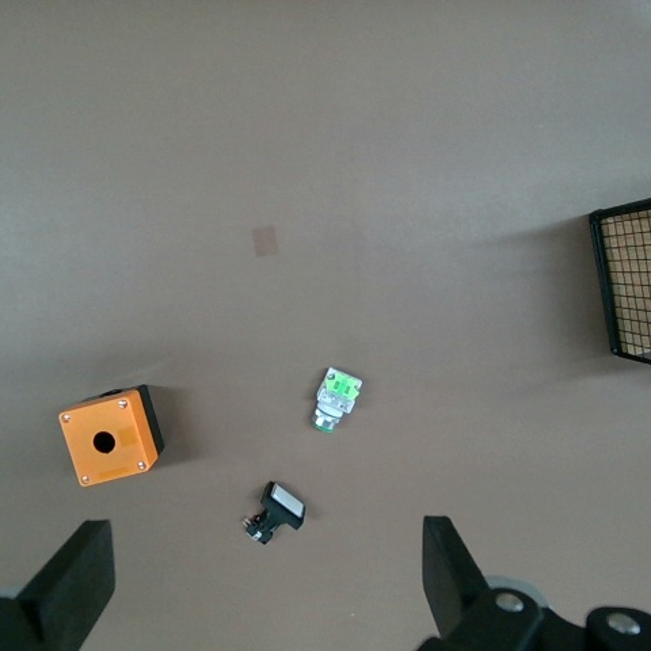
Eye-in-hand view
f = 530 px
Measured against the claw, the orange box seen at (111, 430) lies left.
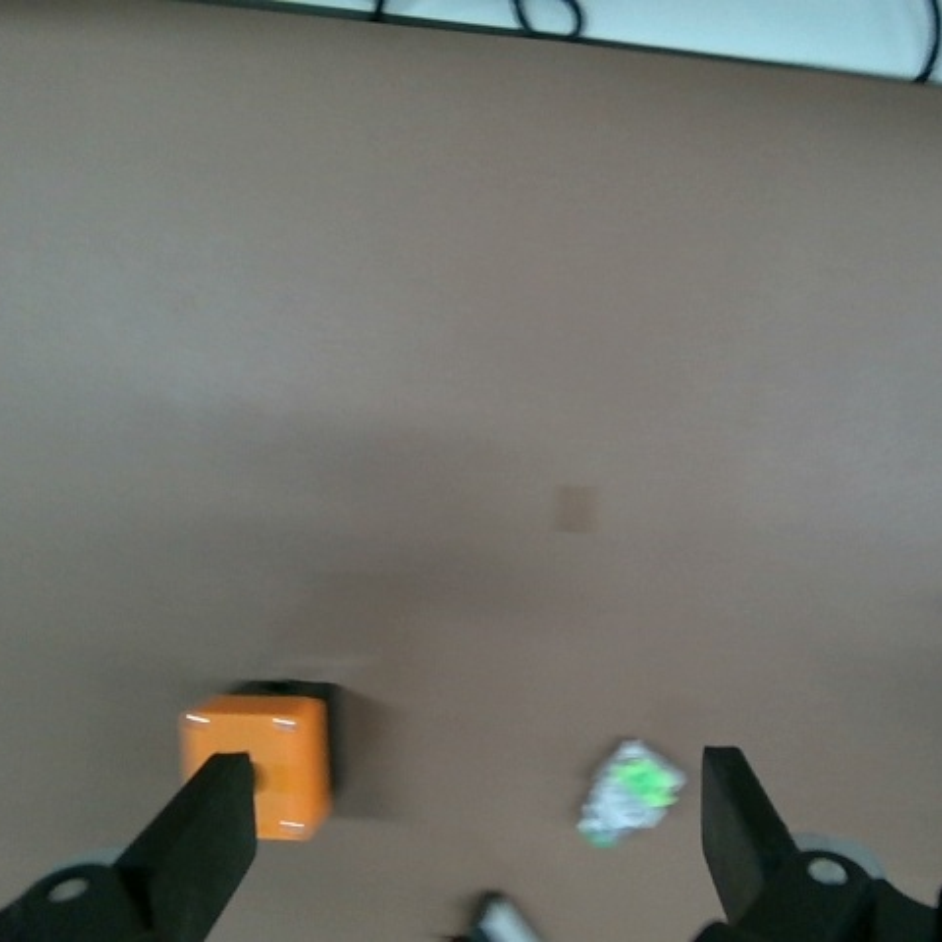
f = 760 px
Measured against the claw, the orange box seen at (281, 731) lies left.
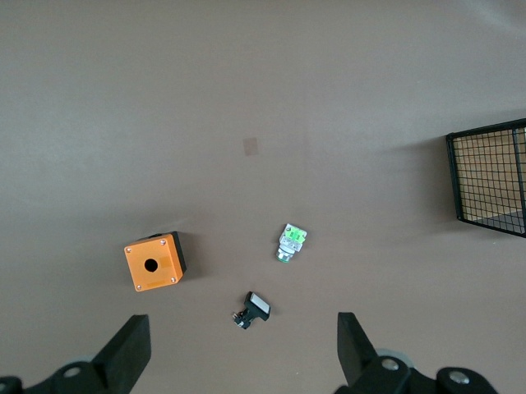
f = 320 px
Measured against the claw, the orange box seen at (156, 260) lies left.
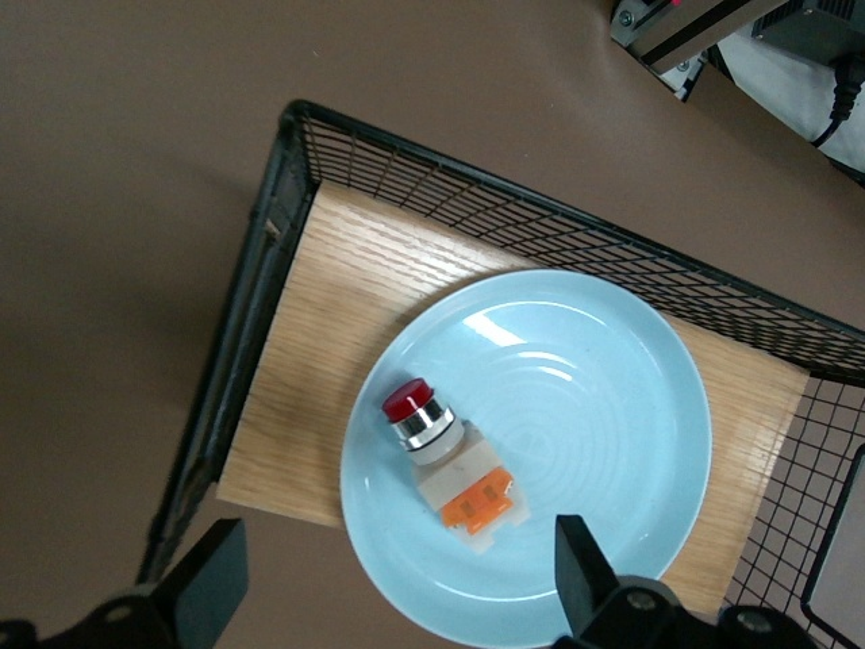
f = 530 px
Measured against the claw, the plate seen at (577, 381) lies right.
